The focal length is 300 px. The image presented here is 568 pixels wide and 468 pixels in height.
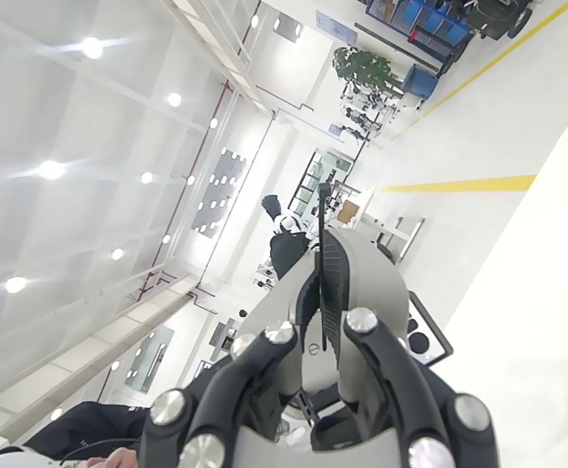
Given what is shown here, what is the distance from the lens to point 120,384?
6.326 meters

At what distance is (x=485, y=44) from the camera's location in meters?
3.482

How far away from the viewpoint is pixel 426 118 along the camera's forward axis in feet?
14.886

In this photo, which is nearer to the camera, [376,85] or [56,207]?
[56,207]

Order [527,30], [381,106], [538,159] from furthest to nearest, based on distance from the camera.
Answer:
[381,106] → [527,30] → [538,159]

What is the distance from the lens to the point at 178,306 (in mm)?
6821

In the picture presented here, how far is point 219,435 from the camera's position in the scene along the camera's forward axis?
0.063 m

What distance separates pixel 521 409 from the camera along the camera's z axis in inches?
13.67

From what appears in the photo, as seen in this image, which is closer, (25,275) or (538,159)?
(538,159)

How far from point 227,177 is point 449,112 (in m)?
4.979

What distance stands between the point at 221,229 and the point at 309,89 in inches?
149.96

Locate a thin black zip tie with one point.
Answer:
(322, 232)

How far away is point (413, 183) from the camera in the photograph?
361.5cm

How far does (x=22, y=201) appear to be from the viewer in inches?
163.04

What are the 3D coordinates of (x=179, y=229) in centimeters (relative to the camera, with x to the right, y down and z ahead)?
(-230.3, -5.8, 714.1)

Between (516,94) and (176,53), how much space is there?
17.405 ft

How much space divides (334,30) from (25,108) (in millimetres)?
4255

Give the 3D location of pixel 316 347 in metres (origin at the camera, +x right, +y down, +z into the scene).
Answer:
(0.026, 0.087, 0.223)
